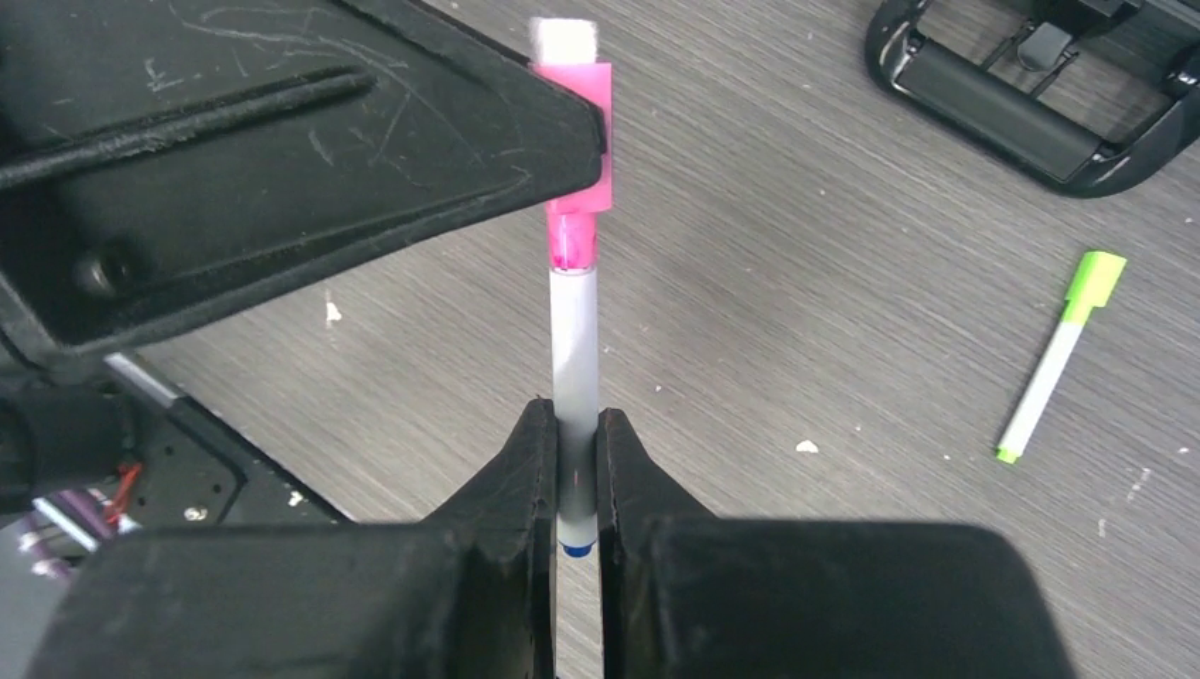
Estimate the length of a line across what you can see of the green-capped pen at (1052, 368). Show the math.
True span ~ 10.5 cm
Edge pixels: (1009, 462), (1107, 254)
Span in the image = sqrt((1107 - 1009)**2 + (462 - 254)**2) = 230 px
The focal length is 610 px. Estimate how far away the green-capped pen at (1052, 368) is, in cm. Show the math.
Depth = focal length * true span / span in the image = 610 * 10.5 / 230 = 27.8 cm
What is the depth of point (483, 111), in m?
0.091
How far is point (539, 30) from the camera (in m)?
0.093
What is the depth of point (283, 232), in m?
0.091
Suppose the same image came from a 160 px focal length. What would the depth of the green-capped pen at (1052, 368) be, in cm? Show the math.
Depth = focal length * true span / span in the image = 160 * 10.5 / 230 = 7.3 cm
